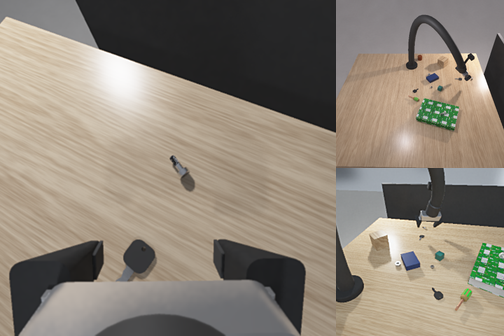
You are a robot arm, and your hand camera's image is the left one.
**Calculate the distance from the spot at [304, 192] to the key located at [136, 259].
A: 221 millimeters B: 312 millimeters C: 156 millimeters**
C

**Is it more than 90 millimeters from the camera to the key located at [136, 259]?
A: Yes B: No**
A

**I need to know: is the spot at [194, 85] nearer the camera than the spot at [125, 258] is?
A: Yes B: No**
B

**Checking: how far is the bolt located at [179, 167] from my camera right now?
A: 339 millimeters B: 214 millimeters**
B

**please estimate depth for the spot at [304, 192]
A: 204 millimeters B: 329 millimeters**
A

